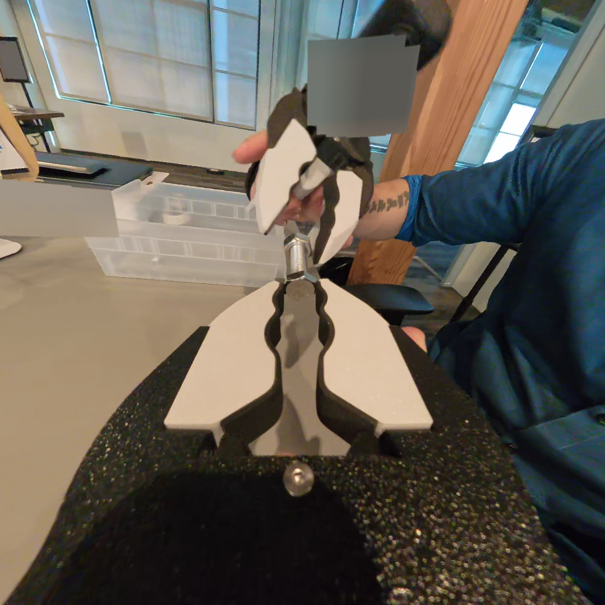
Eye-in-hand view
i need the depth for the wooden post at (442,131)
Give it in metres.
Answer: Close to 0.757 m.
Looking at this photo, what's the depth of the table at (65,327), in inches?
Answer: Estimated at 12.1 in.
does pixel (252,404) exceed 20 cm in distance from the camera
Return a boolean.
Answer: False
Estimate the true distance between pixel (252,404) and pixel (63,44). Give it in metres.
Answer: approx 5.974 m
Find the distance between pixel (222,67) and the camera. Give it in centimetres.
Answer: Estimated at 386.1 cm.
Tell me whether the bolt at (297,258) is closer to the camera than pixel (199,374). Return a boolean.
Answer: False
